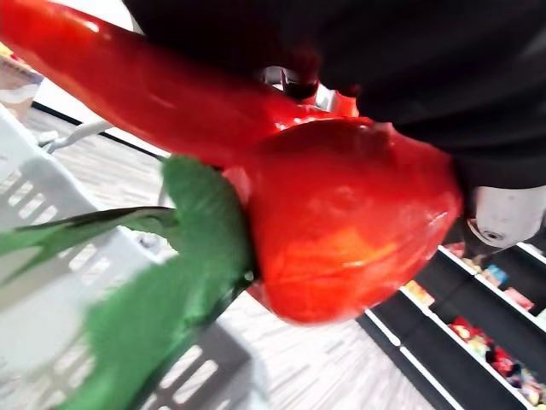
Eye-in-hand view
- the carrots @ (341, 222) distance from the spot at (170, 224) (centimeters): 5.9
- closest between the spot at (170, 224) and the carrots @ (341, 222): carrots @ (341, 222)
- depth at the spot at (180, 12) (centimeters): 6.8
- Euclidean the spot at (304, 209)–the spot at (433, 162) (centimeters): 4.3
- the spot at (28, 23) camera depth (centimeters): 7.8
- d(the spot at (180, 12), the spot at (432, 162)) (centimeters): 8.1
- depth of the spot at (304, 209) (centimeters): 6.8
